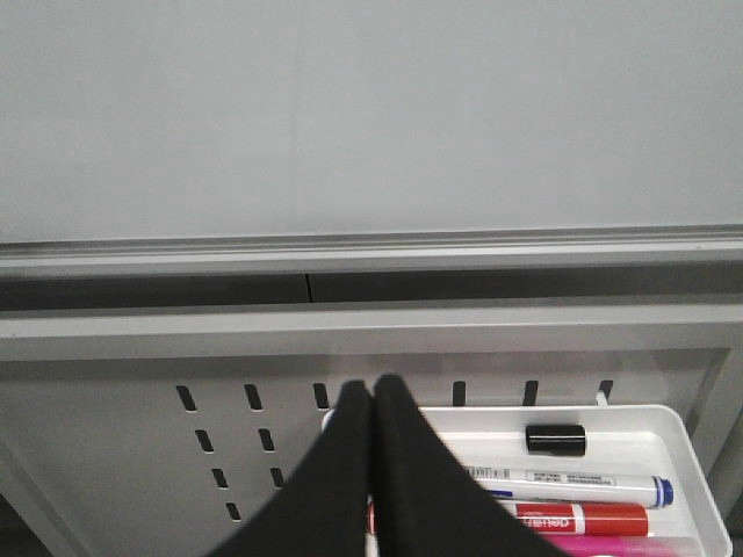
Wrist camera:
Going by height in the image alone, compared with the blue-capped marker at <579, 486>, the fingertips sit higher.
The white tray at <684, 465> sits 264 millimeters from the gripper's fingertips.
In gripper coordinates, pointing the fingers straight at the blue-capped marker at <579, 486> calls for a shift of 109 millimeters right and 143 millimeters down.
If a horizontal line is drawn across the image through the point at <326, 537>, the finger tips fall above it.
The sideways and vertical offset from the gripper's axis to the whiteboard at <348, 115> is 9 millimeters left and 48 millimeters up.
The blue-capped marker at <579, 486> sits 229 millimeters from the gripper's fingertips.
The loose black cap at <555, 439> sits 243 millimeters from the gripper's fingertips.
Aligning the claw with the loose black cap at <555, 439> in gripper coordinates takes 105 millimeters right and 136 millimeters down.
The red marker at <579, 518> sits 219 millimeters from the gripper's fingertips.
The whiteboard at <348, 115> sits 142 millimeters from the gripper's fingertips.
